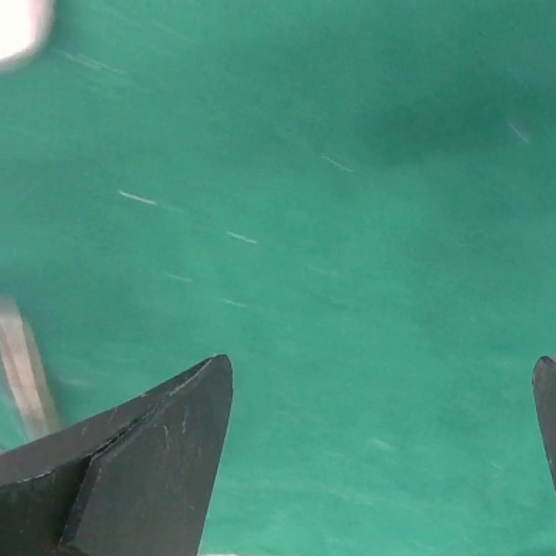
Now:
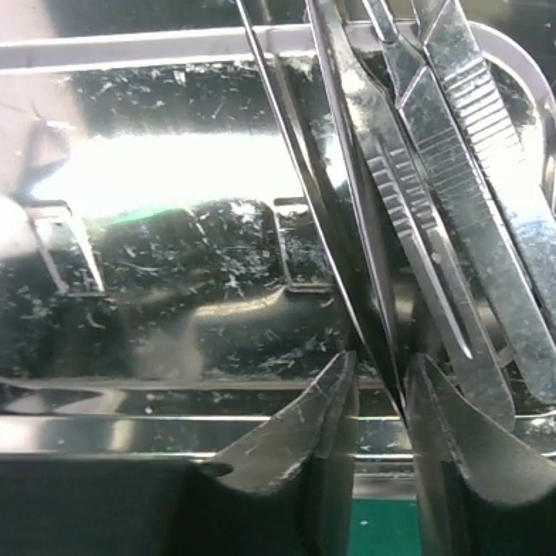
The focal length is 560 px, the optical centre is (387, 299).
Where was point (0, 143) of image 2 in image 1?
out of view
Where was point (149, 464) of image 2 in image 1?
on the gripper
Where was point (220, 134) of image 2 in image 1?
out of view
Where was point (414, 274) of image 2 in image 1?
out of view
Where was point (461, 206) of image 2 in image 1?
out of view
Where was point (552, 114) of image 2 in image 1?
out of view
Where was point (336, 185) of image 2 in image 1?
out of view
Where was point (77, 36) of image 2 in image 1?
out of view
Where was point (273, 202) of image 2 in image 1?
out of view
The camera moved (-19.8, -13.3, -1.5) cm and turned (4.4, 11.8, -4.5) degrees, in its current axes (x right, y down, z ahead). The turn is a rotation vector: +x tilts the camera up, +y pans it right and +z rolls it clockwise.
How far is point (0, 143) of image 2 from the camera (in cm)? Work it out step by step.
Match in image 1: out of view, so can't triangulate
Depth ≈ 12.3 cm
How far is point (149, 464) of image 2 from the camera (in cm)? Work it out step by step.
Match in image 1: it moves with the camera, so can't triangulate
Depth ≈ 3.8 cm
